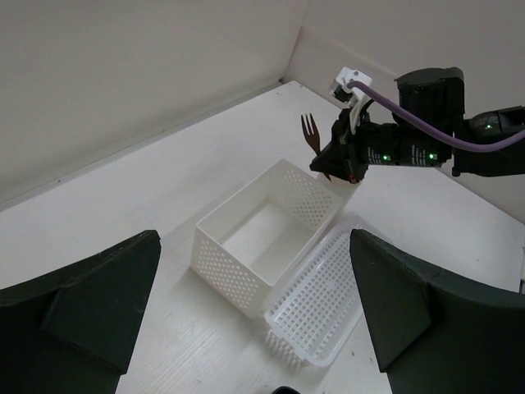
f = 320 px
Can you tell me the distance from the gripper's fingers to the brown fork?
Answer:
0.417 metres
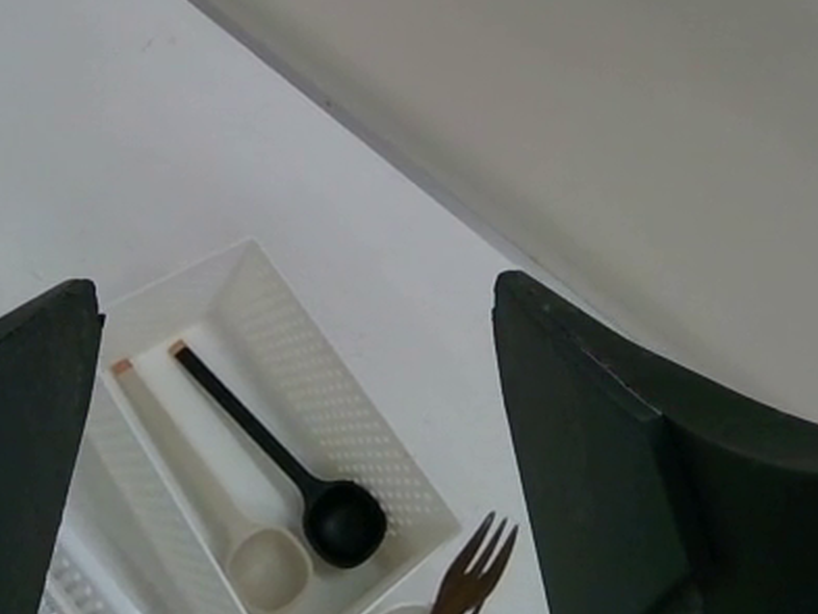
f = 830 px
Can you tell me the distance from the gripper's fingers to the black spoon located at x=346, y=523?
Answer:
0.370 metres
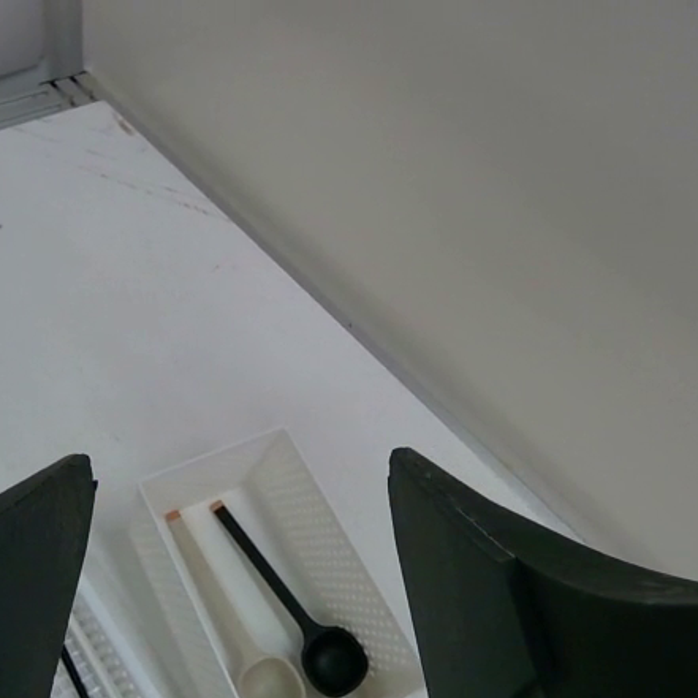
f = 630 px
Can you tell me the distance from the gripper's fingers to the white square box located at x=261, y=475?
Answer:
0.364 metres
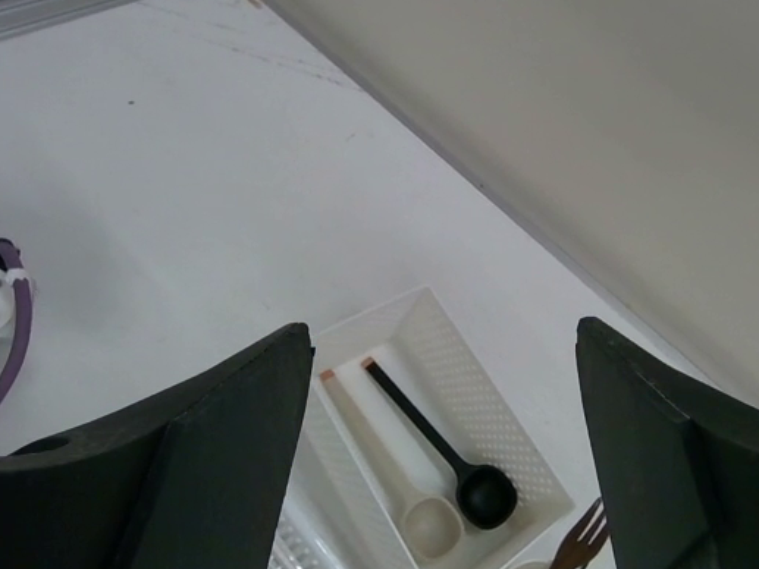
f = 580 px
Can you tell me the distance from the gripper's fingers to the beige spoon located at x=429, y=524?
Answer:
0.358 metres
